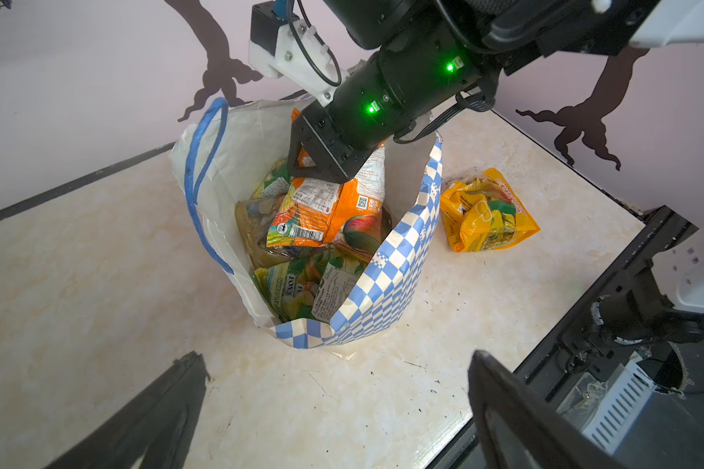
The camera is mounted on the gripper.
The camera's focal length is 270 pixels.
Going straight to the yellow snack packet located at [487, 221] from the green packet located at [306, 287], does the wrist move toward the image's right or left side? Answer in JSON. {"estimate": "right"}
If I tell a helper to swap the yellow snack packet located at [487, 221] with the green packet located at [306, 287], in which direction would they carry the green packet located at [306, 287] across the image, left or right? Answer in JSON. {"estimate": "right"}
